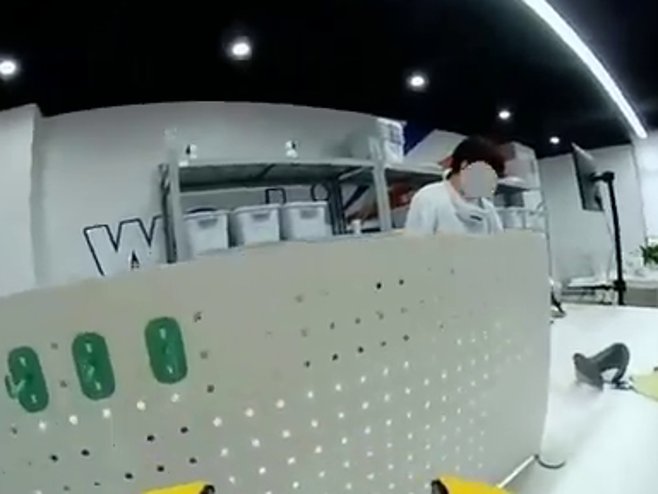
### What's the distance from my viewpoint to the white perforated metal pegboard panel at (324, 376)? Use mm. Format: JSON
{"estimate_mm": 276}

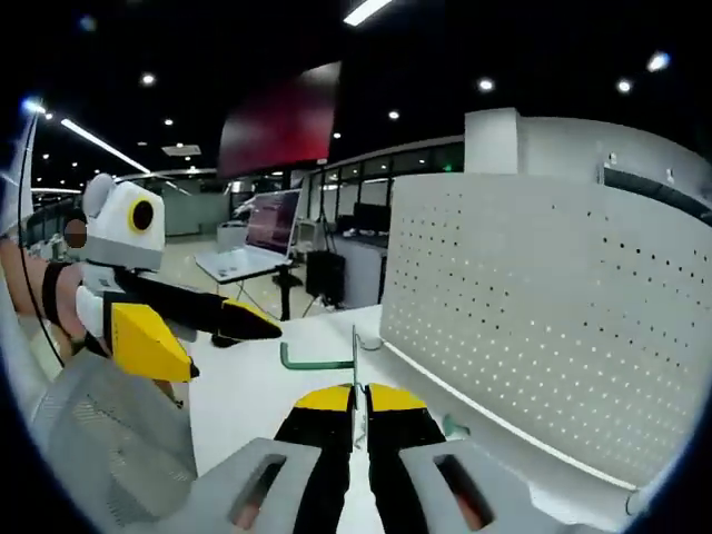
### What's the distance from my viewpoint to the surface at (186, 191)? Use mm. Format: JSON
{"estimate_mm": 4599}

